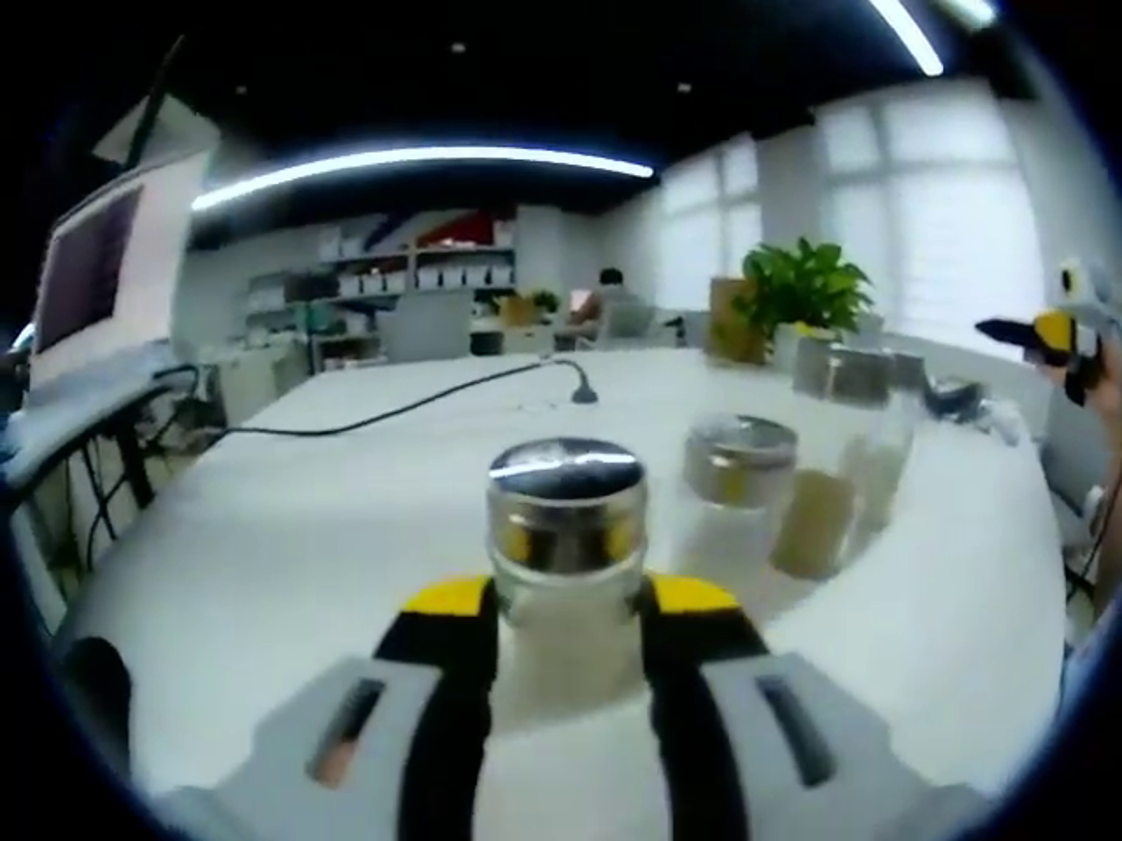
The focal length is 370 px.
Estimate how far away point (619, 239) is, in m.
4.934
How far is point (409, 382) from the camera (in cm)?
69.4
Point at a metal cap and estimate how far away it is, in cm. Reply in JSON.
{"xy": [567, 498], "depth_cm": 8.3}
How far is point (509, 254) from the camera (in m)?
4.807
